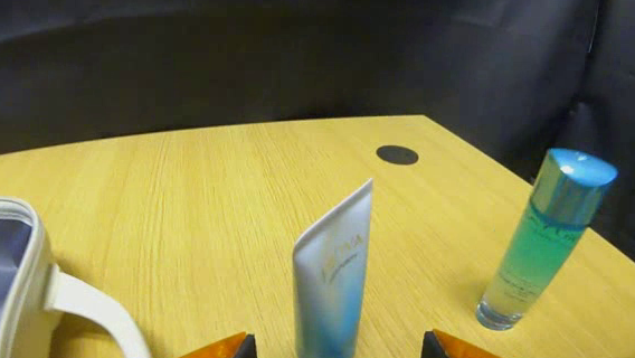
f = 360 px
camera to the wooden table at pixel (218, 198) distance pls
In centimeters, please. The camera is 29.7 centimeters from the wooden table at pixel (218, 198).
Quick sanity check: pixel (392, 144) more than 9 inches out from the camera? yep
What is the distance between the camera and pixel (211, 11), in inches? The depth is 14.0 inches.
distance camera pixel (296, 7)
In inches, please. Approximately 15.0 inches.
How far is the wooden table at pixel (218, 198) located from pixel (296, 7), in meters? I get 0.272 meters.
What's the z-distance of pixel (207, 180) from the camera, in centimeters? 32.5 centimeters from the camera.
